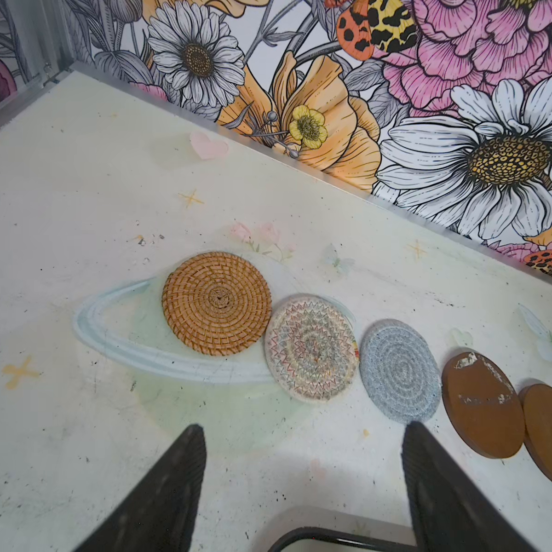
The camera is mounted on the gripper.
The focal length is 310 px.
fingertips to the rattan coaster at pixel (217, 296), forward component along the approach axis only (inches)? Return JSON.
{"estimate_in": 8.3}

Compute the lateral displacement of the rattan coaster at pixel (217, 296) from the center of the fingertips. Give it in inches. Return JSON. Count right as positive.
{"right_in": -3.4}

